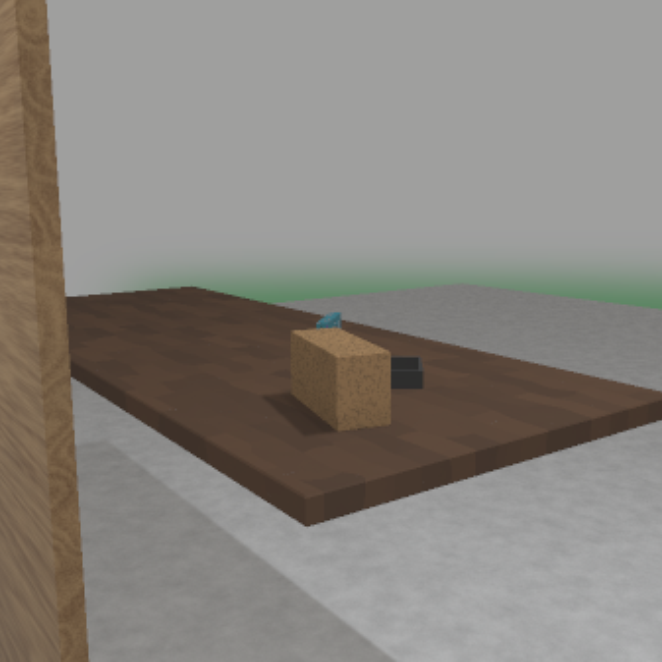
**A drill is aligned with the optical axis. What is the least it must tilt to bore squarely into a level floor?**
80°.

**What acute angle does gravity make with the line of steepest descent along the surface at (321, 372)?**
0°.

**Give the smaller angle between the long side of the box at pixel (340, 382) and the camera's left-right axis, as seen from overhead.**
70°.

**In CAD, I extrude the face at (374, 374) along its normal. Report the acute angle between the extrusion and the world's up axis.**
90°.

